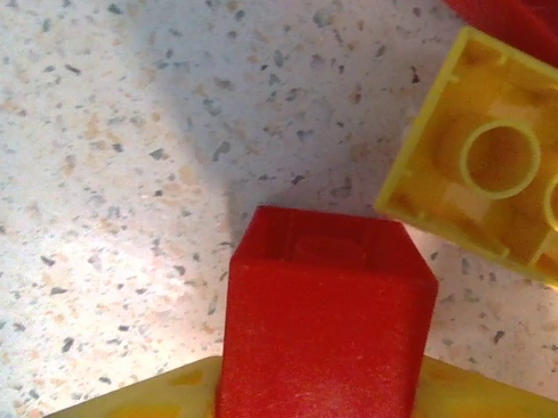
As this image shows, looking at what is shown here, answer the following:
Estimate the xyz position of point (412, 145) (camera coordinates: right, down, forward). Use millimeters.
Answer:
(21, -10, 68)

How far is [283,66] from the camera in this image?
91 millimetres

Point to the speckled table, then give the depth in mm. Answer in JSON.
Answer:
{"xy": [74, 162], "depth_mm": 100}

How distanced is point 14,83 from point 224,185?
49 mm

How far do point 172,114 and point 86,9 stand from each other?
0.026 metres

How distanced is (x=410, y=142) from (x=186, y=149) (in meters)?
0.049

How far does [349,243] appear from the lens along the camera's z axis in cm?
7.6

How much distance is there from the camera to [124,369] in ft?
0.368

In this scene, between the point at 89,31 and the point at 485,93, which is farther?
the point at 89,31

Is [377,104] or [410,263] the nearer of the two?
[410,263]

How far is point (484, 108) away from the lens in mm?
73

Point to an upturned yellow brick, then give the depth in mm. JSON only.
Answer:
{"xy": [531, 209], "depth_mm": 74}

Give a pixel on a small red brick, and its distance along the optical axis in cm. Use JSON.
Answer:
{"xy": [325, 345], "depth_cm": 6.6}

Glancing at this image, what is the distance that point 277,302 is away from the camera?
65 millimetres

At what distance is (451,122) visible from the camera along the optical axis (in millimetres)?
72

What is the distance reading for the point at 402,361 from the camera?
6.7 centimetres

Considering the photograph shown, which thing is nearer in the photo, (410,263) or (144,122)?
(410,263)

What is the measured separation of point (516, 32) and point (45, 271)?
0.359 feet

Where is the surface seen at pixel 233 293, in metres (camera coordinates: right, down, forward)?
(-0.007, 0.012, 0.066)

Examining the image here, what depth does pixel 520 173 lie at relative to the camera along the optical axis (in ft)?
0.231
